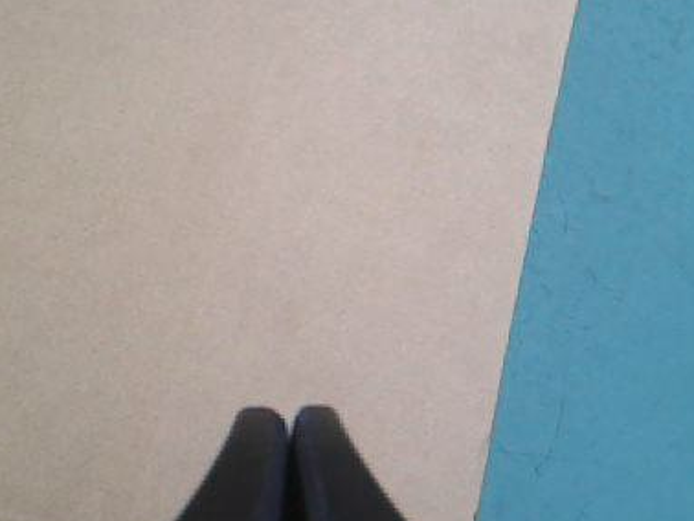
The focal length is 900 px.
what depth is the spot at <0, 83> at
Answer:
297 mm
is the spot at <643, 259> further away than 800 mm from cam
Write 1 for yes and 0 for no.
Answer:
0
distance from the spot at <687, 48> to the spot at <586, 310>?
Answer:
111 mm
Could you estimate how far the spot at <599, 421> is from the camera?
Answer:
302 mm
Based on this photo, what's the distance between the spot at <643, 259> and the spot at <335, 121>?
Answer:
115 mm
